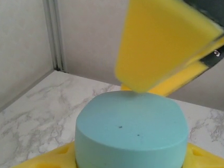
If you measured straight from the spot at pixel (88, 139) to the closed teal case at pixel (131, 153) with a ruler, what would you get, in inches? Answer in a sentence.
A string stretched from the spot at pixel (88, 139) to the closed teal case at pixel (131, 153) would measure 0.5 inches.

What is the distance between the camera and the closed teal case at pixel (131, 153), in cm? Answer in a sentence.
The camera sees the closed teal case at pixel (131, 153) at a depth of 5.9 centimeters.

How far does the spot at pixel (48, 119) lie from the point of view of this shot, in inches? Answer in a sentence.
Looking through the camera, the spot at pixel (48, 119) is about 22.5 inches away.

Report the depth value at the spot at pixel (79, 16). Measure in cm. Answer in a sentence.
Seen from the camera, the spot at pixel (79, 16) lies at a depth of 71.7 centimeters.

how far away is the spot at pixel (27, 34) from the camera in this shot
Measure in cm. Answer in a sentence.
Along the camera's viewing axis, the spot at pixel (27, 34) is 67.0 centimeters out.

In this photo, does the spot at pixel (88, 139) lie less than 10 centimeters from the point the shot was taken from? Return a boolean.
true

